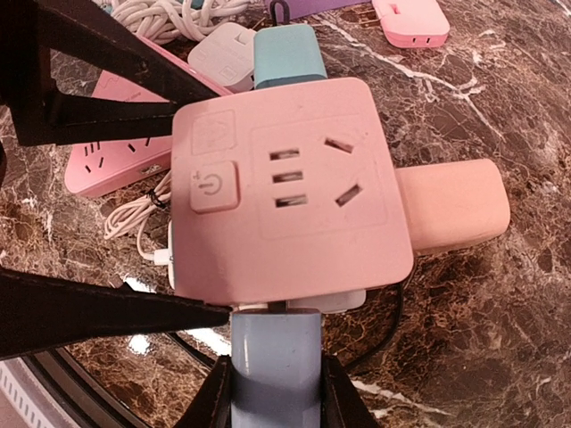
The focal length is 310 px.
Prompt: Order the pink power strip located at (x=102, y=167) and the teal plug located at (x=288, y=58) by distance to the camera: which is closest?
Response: the teal plug

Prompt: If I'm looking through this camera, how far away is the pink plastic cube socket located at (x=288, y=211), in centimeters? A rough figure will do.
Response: approximately 7 cm

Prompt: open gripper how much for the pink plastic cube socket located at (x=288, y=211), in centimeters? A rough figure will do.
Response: approximately 6 cm

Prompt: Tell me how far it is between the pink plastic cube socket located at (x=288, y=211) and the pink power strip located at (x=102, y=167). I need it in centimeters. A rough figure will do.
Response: approximately 18 cm

